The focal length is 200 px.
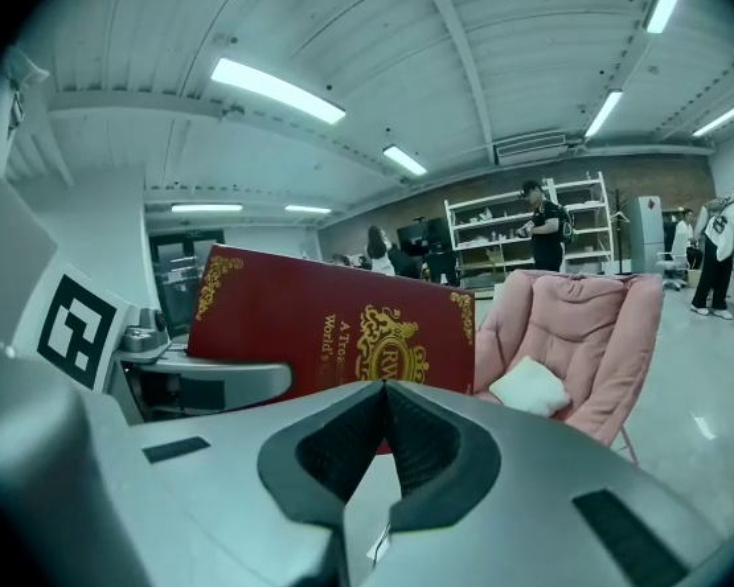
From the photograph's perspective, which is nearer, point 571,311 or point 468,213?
point 571,311

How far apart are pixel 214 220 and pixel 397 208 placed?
4.26m

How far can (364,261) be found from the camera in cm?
415.6

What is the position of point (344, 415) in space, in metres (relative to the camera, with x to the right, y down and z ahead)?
(-0.010, 0.052, 0.078)

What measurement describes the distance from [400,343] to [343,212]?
17.617 ft

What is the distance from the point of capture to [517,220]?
9.573ft

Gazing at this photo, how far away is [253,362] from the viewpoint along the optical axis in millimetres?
128

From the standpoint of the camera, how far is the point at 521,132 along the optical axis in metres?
2.16

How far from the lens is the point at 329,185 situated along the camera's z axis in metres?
3.92

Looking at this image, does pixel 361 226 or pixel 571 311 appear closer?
pixel 571 311

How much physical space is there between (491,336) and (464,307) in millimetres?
650

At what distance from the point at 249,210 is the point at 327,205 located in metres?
1.82

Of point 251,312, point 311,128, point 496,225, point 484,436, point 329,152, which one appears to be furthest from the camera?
point 496,225

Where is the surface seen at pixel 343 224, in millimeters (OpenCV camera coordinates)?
(-685, -1936, 5413)

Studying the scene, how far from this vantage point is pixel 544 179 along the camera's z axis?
2.40 meters

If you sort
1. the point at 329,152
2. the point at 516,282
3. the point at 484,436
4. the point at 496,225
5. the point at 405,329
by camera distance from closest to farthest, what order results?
the point at 484,436 → the point at 405,329 → the point at 516,282 → the point at 329,152 → the point at 496,225

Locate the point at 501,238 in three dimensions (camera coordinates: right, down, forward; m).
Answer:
(2.480, -1.016, 3.133)

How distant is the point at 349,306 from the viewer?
0.551 feet

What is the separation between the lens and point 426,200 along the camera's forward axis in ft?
13.54

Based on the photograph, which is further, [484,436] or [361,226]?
[361,226]

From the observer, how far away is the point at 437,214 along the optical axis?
13.024 feet

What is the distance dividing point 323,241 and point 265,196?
2.19 metres

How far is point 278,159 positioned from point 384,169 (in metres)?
1.88
